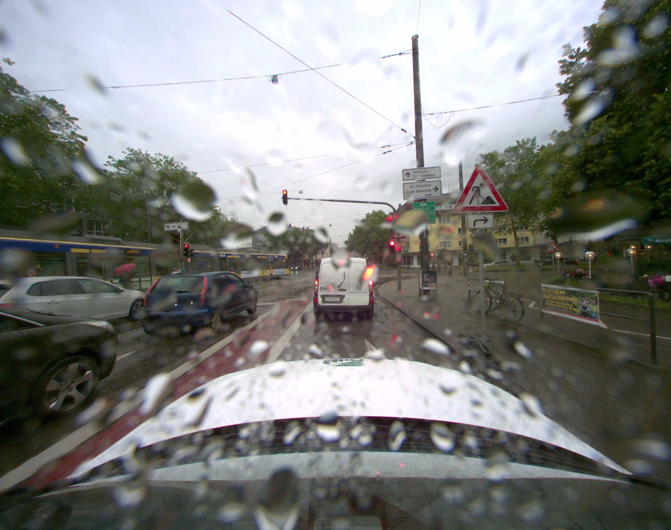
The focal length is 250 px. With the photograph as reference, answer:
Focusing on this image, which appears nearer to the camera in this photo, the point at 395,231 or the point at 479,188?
the point at 479,188

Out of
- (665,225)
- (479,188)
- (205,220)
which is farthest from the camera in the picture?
(205,220)

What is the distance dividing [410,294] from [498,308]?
5.90 meters

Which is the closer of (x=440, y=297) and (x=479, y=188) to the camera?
(x=479, y=188)

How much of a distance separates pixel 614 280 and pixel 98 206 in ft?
179

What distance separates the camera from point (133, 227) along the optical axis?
34299mm

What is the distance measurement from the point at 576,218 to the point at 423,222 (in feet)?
40.0

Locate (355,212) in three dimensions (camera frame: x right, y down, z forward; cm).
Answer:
(73, -239, 1201)

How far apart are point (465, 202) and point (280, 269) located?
28.2m

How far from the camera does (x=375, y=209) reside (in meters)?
12.0

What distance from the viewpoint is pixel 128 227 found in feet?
116

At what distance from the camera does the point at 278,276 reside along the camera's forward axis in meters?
30.1

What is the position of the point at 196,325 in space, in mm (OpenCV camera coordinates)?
(-3158, 1348, 5523)

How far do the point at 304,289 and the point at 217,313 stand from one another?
7.39 feet

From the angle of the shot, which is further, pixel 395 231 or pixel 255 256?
pixel 255 256

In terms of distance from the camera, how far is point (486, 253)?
174 ft

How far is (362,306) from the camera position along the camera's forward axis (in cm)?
688

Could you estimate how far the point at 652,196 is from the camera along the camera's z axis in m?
12.1

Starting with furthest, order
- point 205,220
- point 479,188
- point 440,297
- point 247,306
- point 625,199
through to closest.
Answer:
point 205,220
point 625,199
point 440,297
point 247,306
point 479,188

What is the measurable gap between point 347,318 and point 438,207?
740 centimetres

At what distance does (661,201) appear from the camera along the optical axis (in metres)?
11.7

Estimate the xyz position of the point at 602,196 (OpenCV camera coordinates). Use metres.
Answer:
(15.36, -3.85, 14.70)

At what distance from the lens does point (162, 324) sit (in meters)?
5.44
